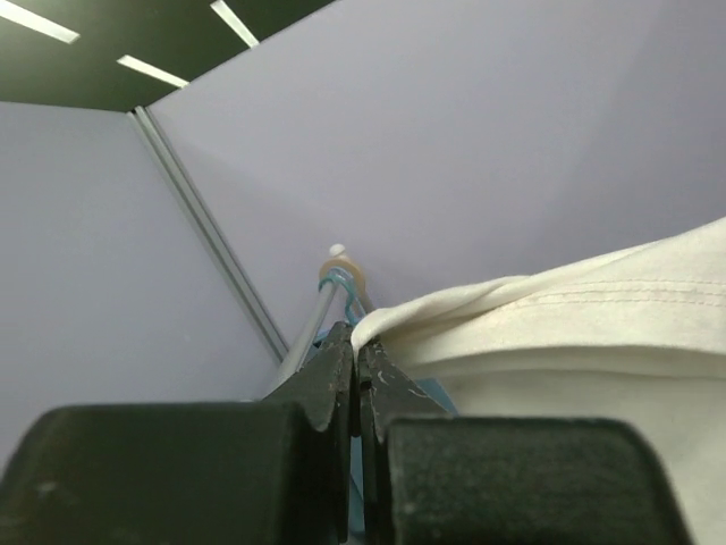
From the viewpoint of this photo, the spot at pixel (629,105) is 738 millimetres away.
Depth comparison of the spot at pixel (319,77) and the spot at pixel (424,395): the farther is the spot at pixel (319,77).
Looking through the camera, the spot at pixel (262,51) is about 714 millimetres away.
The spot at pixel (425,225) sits 794 millimetres from the camera.
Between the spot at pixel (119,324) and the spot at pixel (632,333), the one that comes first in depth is the spot at pixel (632,333).
